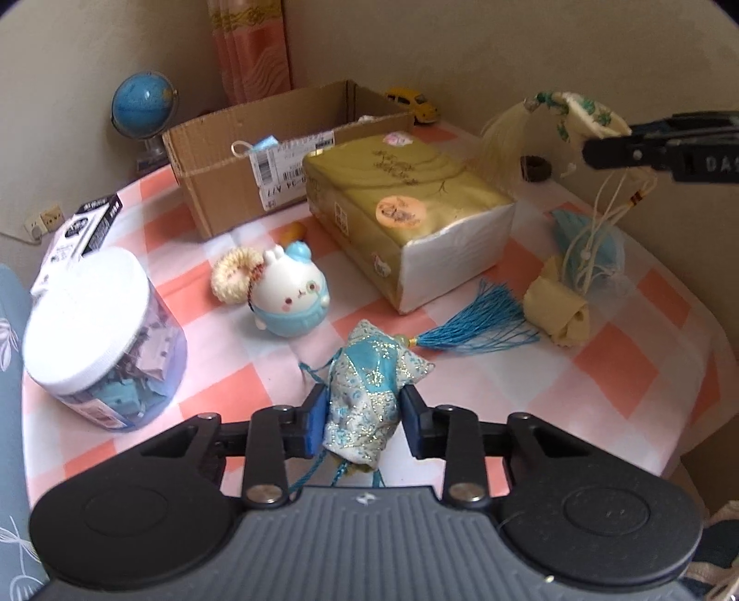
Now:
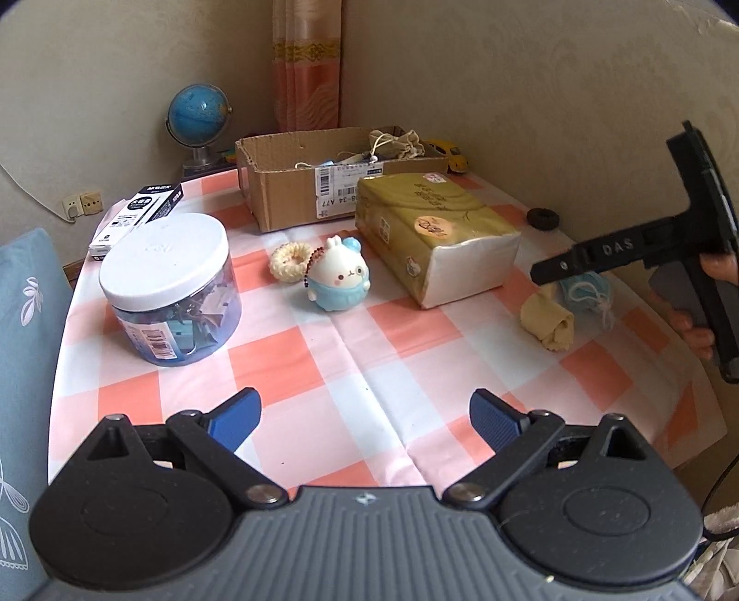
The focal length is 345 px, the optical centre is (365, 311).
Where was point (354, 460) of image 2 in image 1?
hidden
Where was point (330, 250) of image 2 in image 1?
[271, 267]
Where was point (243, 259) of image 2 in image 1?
[183, 278]
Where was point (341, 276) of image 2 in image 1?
[288, 300]
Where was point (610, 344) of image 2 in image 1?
[628, 324]
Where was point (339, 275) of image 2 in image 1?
[286, 299]
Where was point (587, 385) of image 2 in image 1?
[607, 386]
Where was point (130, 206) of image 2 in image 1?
[67, 233]
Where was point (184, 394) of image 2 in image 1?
hidden
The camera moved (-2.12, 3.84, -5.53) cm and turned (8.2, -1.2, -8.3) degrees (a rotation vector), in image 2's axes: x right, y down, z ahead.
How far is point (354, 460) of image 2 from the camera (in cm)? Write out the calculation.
Match in image 1: hidden, so can't triangulate
Depth ≈ 17.9 cm
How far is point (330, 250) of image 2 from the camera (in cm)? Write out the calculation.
Match in image 1: (271, 267)
Lens distortion: small
With the camera's turn undone = (271, 267) rotated by (-8.2, 1.2, 8.3) degrees = (283, 304)
Disparity in y = 304 − 250 = 54 px
Pixels from centre = 304 − 311 = -7 px
Depth = (focal length × move down − pixels from centre × move ahead) ÷ disparity = (345 × 3.84 − (-7) × (-5.53)) ÷ 54 = (1324.8 − 38.71) ÷ 54 = 1286.09 ÷ 54 = 23.8 cm
